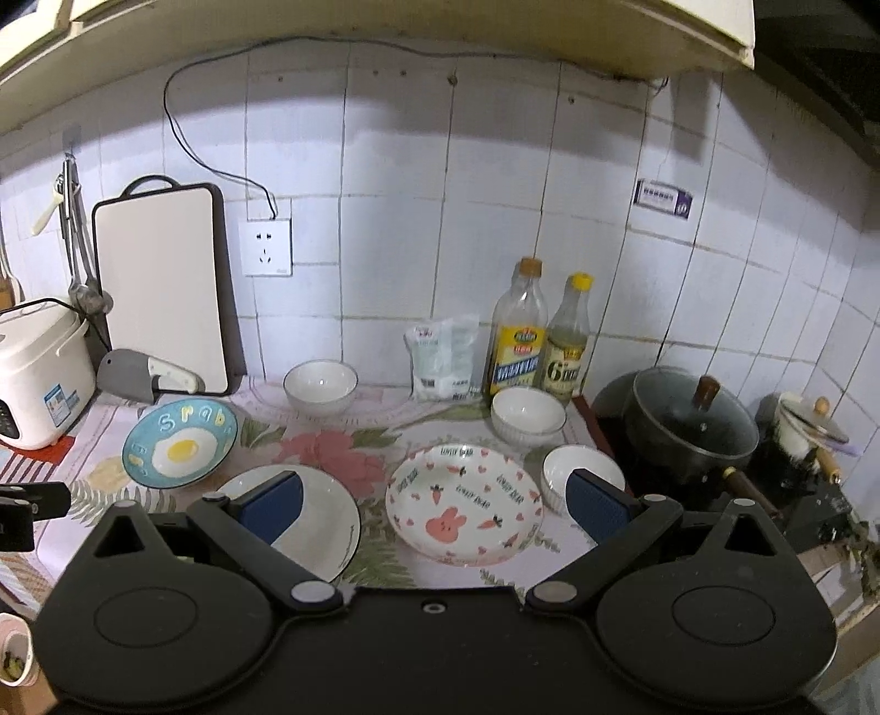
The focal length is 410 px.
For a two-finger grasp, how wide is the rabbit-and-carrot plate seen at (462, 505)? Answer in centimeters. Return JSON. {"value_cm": 19.9}
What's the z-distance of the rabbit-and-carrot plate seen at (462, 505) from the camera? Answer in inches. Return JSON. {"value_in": 20.4}
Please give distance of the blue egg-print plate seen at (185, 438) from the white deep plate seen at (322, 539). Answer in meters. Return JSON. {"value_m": 0.296}
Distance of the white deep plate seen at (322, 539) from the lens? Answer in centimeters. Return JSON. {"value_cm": 44.9}
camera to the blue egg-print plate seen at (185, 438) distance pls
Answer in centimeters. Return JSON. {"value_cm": 55.4}
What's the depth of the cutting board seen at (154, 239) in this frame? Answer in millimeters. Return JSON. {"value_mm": 518}
